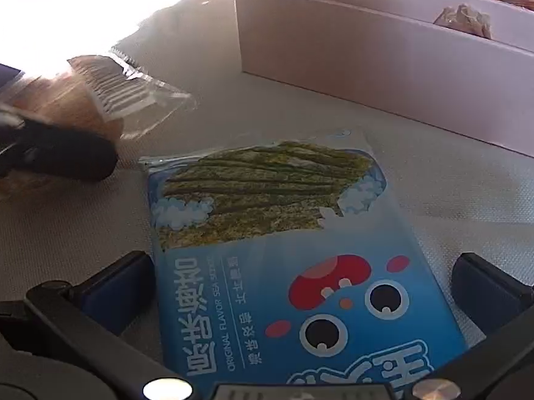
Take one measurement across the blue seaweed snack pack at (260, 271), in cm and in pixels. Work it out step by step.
True size ≈ 8.8 cm
Edge pixels: (156, 281), (426, 257)
Size in the image = √((426 − 156)² + (281 − 257)²) = 271 px
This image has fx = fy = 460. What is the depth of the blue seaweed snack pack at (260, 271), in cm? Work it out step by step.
Distance from the camera = focal length × true size / size in the image = 460 × 8.8 / 271 = 14.9 cm
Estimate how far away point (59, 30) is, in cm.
28.5
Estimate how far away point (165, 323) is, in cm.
12.4
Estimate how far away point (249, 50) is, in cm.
23.1
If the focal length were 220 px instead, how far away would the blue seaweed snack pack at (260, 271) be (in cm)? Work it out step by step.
Distance from the camera = focal length × true size / size in the image = 220 × 8.8 / 271 = 7.1 cm
